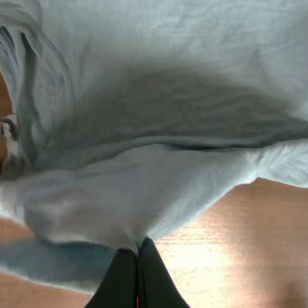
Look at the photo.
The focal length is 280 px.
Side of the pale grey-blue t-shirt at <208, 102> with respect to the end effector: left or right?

right

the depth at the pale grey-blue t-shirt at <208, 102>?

approximately 13.9 inches

